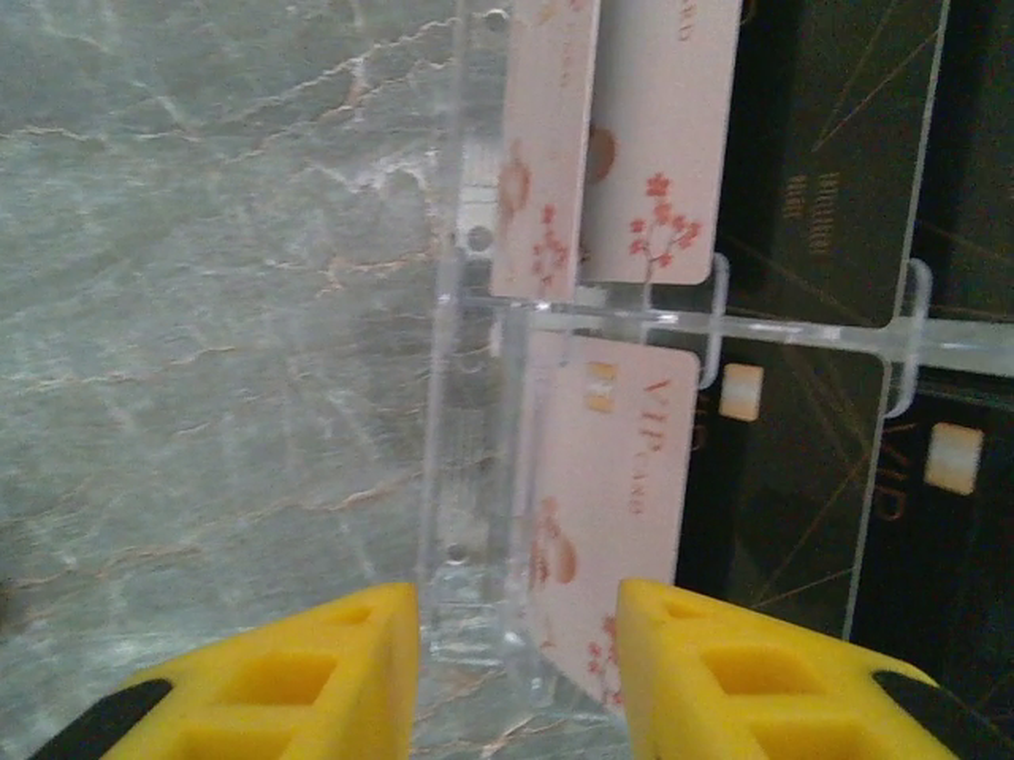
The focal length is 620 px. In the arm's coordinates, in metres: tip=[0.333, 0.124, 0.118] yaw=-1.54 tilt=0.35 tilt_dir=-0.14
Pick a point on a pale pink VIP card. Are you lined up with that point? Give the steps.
Pale pink VIP card: pixel (667, 54)
Where the gripper would land: (494, 450)
Gap right in the picture ≈ 0.034 m
Gap up in the picture ≈ 0.098 m
Picture right, in the arm's axes = (cos(yaw), sin(yaw)) = (cos(-1.54), sin(-1.54)) = (0.031, -1.000)
Picture up, in the arm's axes = (-sin(yaw), cos(yaw)) = (1.000, 0.031)
Move = gap right * picture right + gap up * picture up = 0.034 * (0.031, -1.000) + 0.098 * (1.000, 0.031) = (0.099, -0.031) m
Goal = tip + move = (0.333, 0.124) + (0.099, -0.031) = (0.432, 0.093) m
Length of the move = sqrt(0.099^2 + (-0.031)^2) = 0.104 m
Lined up (within 0.02 m)? 0.104 >= 0.02, so no
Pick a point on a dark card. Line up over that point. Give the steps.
Dark card: pixel (835, 75)
Where the gripper would land: (494, 450)
Gap right in the picture ≈ 0.059 m
Gap up in the picture ≈ 0.087 m
Picture right, in the arm's axes = (cos(yaw), sin(yaw)) = (cos(-1.54), sin(-1.54)) = (0.031, -1.000)
Picture up, in the arm's axes = (-sin(yaw), cos(yaw)) = (1.000, 0.031)
Move = gap right * picture right + gap up * picture up = 0.059 * (0.031, -1.000) + 0.087 * (1.000, 0.031) = (0.089, -0.056) m
Goal = tip + move = (0.333, 0.124) + (0.089, -0.056) = (0.422, 0.068) m
Length of the move = sqrt(0.089^2 + (-0.056)^2) = 0.105 m
Lined up before moving (within 0.02 m)? 0.105 >= 0.02, so no
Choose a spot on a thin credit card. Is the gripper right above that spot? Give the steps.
Thin credit card: pixel (786, 426)
Where the gripper would land: (494, 450)
Gap right in the picture ≈ 0.054 m
Gap up in the picture ≈ 0.022 m
Picture right, in the arm's axes = (cos(yaw), sin(yaw)) = (cos(-1.54), sin(-1.54)) = (0.031, -1.000)
Picture up, in the arm's axes = (-sin(yaw), cos(yaw)) = (1.000, 0.031)
Move = gap right * picture right + gap up * picture up = 0.054 * (0.031, -1.000) + 0.022 * (1.000, 0.031) = (0.024, -0.053) m
Goal = tip + move = (0.333, 0.124) + (0.024, -0.053) = (0.357, 0.071) m
Length of the move = sqrt(0.024^2 + (-0.053)^2) = 0.058 m
Lined up (within 0.02 m)? 0.058 >= 0.02, so no
